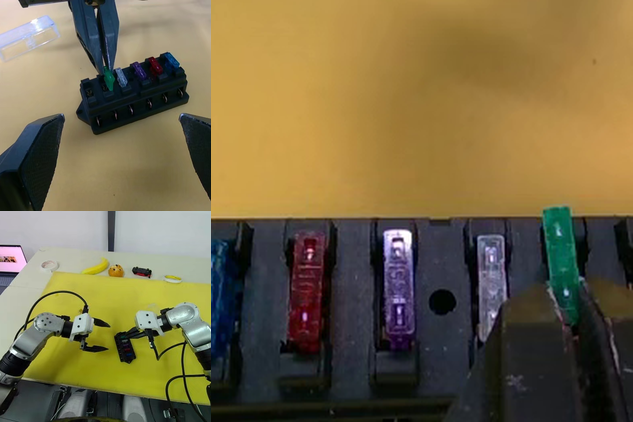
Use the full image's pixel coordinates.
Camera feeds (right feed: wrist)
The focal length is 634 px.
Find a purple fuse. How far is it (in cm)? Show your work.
Pixel: (399, 287)
Endpoints: (397, 230), (399, 348)
Size in pixels = sqrt((399 - 397)^2 + (348 - 230)^2) = 118 px
Real size: about 2.2 cm
Distance from the camera = focal length * real size / size in pixels = 634 * 2.2 / 118 = 11.8 cm
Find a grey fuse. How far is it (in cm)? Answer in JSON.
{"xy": [491, 287], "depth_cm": 11.5}
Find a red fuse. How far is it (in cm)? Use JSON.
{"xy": [308, 294], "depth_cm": 10.8}
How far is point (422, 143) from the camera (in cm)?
15.6
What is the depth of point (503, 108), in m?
0.163
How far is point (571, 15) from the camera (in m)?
0.180
